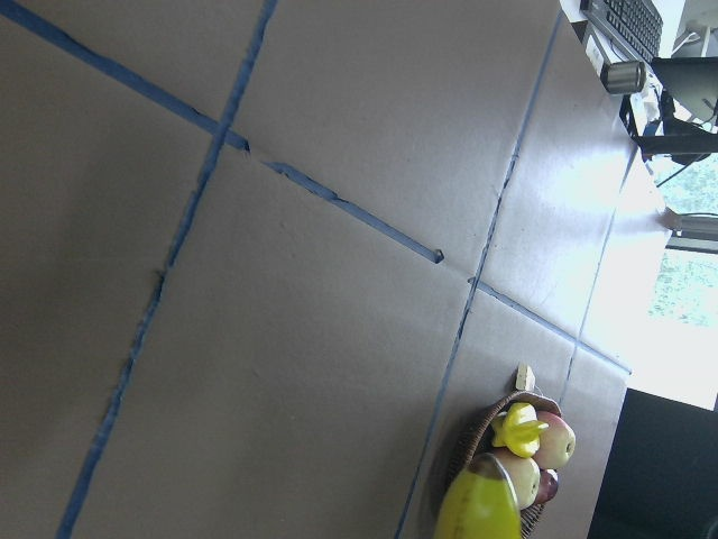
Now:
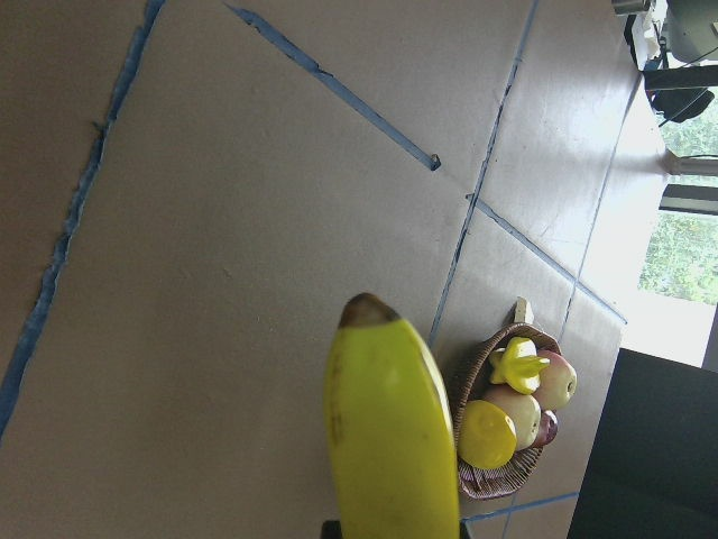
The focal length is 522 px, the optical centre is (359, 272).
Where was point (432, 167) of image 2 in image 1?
[436, 261]
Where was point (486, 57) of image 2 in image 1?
[485, 159]
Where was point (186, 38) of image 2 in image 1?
[229, 193]
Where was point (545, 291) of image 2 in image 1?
[546, 354]
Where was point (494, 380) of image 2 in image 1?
[495, 443]
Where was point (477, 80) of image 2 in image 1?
[477, 179]
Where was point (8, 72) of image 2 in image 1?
[94, 243]
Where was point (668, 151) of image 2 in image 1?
[668, 209]
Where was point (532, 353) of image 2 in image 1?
[532, 418]
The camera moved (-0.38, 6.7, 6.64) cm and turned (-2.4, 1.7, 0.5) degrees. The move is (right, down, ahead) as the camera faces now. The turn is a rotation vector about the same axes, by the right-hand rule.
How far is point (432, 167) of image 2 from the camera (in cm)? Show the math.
In image 1: (436, 261)
Lens distortion: small
With the camera's turn undone = (436, 261) rotated by (2.4, -1.7, -0.5) degrees = (420, 239)
Shift in y = 239 - 167 = 72 px
Pixels from centre = 239 - 272 = -33 px
Depth = (focal length * move down - pixels from centre * move ahead) / shift = (522 * 6.7 - (-33) * 6.64) / 72 = (3497.4 - (-219.12)) / 72 = 3716.52 / 72 = 51.6 cm
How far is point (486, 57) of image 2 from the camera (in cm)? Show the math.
In image 1: (485, 159)
Lens distortion: small
With the camera's turn undone = (485, 159) rotated by (2.4, -1.7, -0.5) degrees = (469, 136)
Shift in y = 136 - 57 = 79 px
Pixels from centre = 136 - 272 = -136 px
Depth = (focal length * move down - pixels from centre * move ahead) / shift = (522 * 6.7 - (-136) * 6.64) / 79 = (3497.4 - (-903.04)) / 79 = 4400.44 / 79 = 55.7 cm
